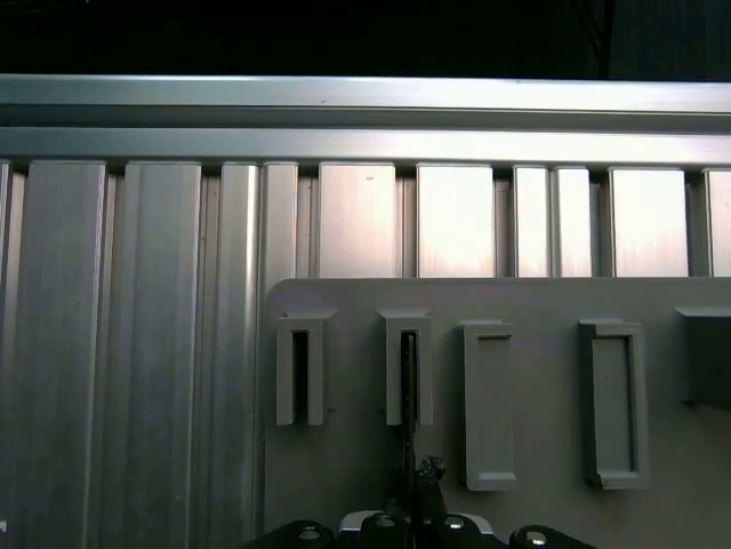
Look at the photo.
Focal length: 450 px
If I'm looking through this camera, how far away is the spot at pixel (503, 435)? [cm] Roughly is fine.
Roughly 16 cm.
If I'm looking through this camera, how far away is the spot at pixel (225, 103)? [cm] Roughly is fine.
Roughly 18 cm.
If I'm looking through this camera, how far away is the spot at pixel (517, 30)? [cm] Roughly is fine.
Roughly 98 cm.
If I'm looking through this camera, how far away is the spot at pixel (110, 97)? [cm] Roughly is fine.
Roughly 18 cm.
If I'm looking through this camera, how far away is the spot at pixel (170, 262)? [cm] Roughly is fine.
Roughly 18 cm.
If I'm looking through this camera, how far away is the spot at pixel (327, 238)? [cm] Roughly is fine.
Roughly 18 cm.
the depth at the spot at pixel (97, 469)? [cm] Roughly is fine.
Roughly 17 cm.
